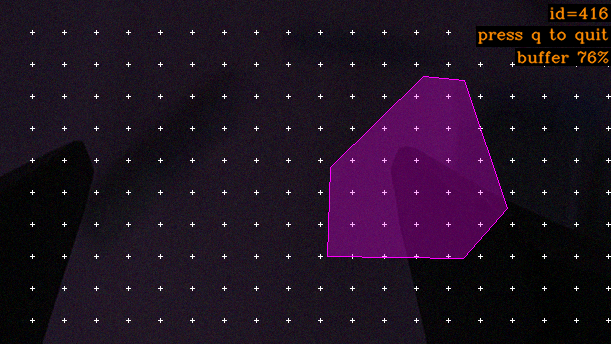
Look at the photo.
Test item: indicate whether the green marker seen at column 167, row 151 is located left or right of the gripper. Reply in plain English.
Should be left.

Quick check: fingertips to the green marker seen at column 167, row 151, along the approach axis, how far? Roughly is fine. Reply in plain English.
8 centimeters more.

